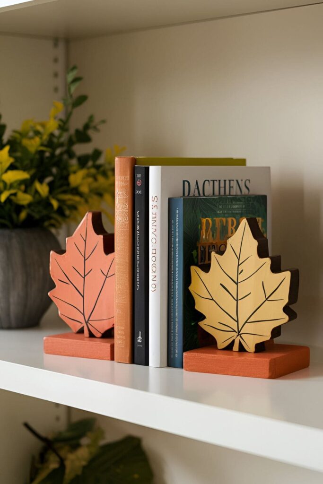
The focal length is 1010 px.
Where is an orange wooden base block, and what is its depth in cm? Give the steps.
Position in the image: (248, 361)
Edges: (184, 362), (309, 360)
Apparent size = √((309 - 184)² + (362 - 360)²) = 125 px
True size ≈ 13.7 cm
Distance = focal length × true size / apparent size = 1010 × 13.7 / 125 = 110.7 cm
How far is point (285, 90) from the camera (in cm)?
129.5
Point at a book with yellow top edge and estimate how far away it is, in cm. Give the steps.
Position in the image: (189, 161)
Edges: (135, 160), (246, 162)
Apparent size = √((246 - 135)² + (162 - 160)²) = 111 px
True size ≈ 13.2 cm
Distance = focal length × true size / apparent size = 1010 × 13.2 / 111 = 120.1 cm
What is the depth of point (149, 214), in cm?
113.9
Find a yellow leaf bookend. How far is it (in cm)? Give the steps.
Position in the image: (244, 291)
Edges: (239, 350), (252, 218)
Apparent size = √((252 - 239)² + (350 - 218)²) = 133 px
True size ≈ 14.6 cm
Distance = focal length × true size / apparent size = 1010 × 14.6 / 133 = 110.9 cm
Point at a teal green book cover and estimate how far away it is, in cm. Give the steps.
Position in the image: (197, 250)
Edges: (168, 363), (220, 196)
Apparent size = √((220 - 168)² + (363 - 196)²) = 175 px
True size ≈ 19.8 cm
Distance = focal length × true size / apparent size = 1010 × 19.8 / 175 = 114.3 cm
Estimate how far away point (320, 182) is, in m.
1.267
